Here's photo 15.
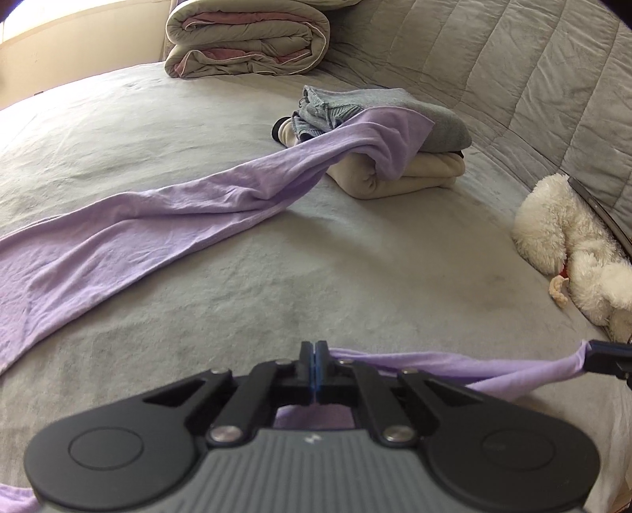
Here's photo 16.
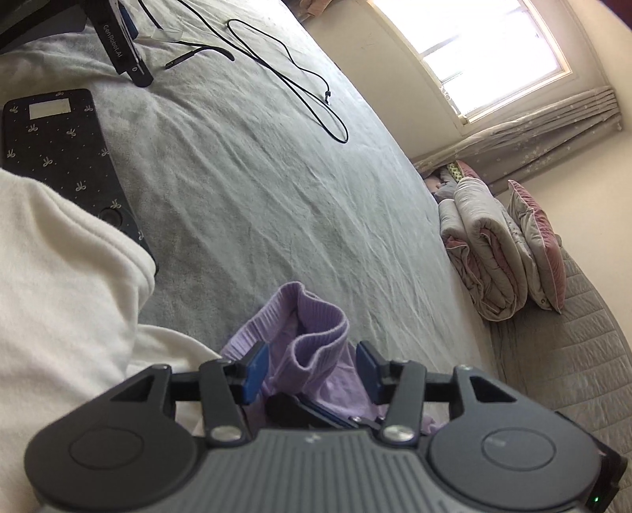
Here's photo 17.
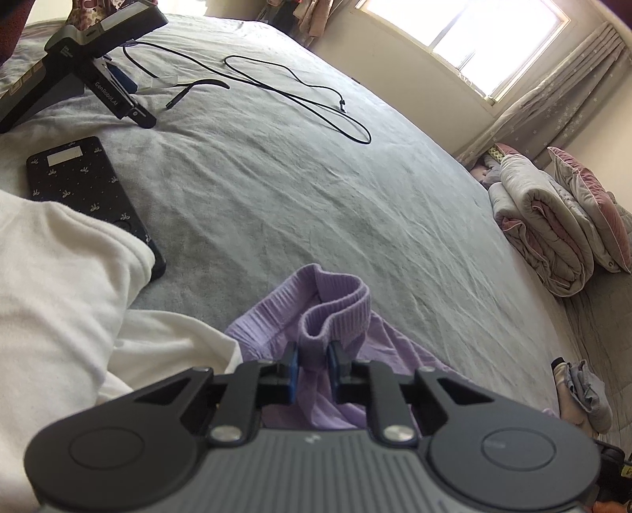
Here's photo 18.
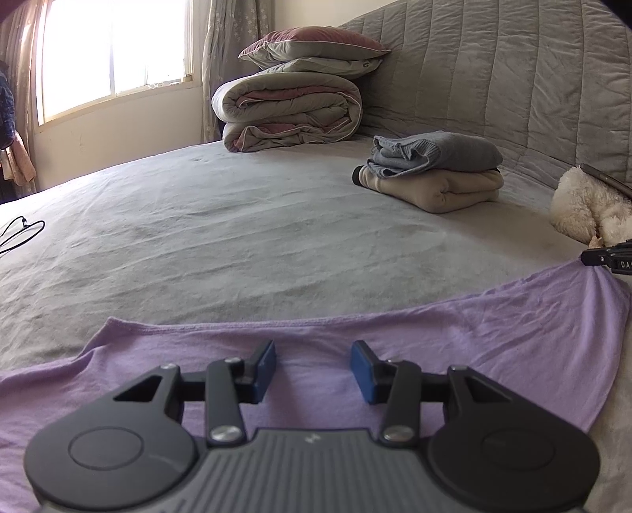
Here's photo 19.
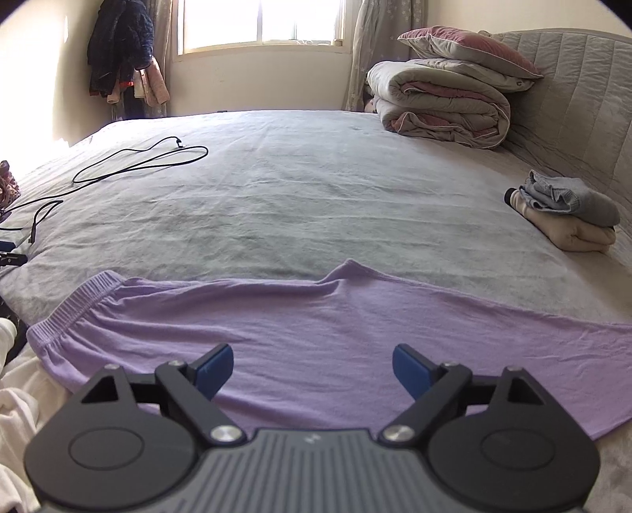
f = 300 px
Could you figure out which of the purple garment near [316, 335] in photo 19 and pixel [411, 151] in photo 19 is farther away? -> Pixel [411, 151] in photo 19
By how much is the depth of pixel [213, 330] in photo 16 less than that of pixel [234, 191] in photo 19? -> 0.264 m
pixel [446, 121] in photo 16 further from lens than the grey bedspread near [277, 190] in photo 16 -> Yes
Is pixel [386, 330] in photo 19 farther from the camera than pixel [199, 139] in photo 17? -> No
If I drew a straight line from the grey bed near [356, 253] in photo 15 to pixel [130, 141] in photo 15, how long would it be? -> 0.350 m
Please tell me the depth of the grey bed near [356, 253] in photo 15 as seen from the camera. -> 0.243 m
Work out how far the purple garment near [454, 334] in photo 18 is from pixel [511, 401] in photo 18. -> 0.112 m
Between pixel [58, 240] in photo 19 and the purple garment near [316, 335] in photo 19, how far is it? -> 0.410 m
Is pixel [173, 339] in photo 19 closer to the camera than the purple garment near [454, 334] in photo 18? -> No
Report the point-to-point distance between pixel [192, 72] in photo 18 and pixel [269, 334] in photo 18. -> 2.515 m
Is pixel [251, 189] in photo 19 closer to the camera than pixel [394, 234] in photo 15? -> No
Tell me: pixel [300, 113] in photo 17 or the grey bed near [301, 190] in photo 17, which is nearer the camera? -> The grey bed near [301, 190] in photo 17
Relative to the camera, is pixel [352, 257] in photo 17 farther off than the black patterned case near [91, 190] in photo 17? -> Yes
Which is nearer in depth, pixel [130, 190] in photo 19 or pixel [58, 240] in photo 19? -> Pixel [58, 240] in photo 19
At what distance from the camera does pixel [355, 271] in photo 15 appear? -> 0.229 m
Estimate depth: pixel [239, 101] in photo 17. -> 0.389 m
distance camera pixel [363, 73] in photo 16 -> 1.919 m
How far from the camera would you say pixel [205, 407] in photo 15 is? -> 0.071 m
